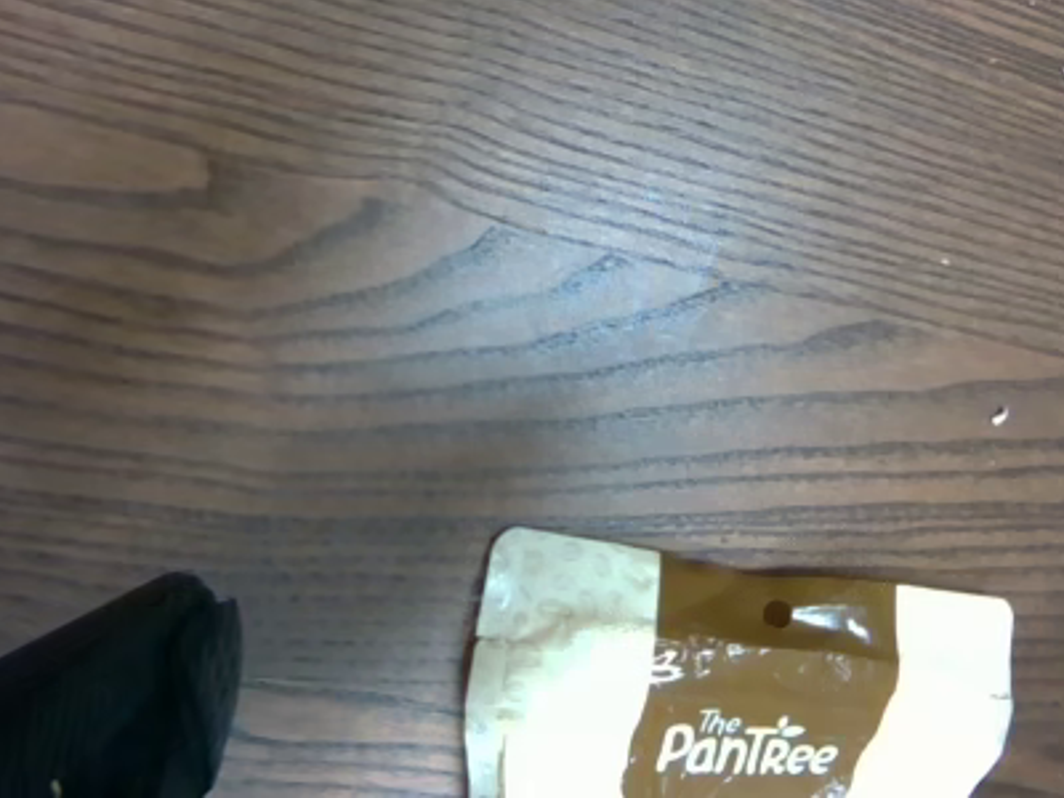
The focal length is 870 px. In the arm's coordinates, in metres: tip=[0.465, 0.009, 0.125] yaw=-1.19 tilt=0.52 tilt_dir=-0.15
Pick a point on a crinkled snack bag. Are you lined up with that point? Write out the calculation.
Crinkled snack bag: at (690, 679)
Going straight down, the gripper lands at: (489, 447)
Offset right in the image ≈ 0.049 m
Offset up in the image ≈ -0.057 m
Image right, in the arm's axes = (cos(yaw), sin(yaw)) = (cos(-1.19), sin(-1.19)) = (0.372, -0.928)
Image up, in the arm's axes = (-sin(yaw), cos(yaw)) = (0.928, 0.372)
Move = offset right × image right + offset up × image up = 0.049 × (0.372, -0.928) + (-0.057) × (0.928, 0.372) = (-0.035, -0.067) m
Goal = tip + move = (0.465, 0.009) + (-0.035, -0.067) = (0.430, -0.058) m
Distance to move = √((-0.035)² + (-0.067)²) = 0.076 m
Lined up (within 0.02 m)? 0.076 ≥ 0.02, so no
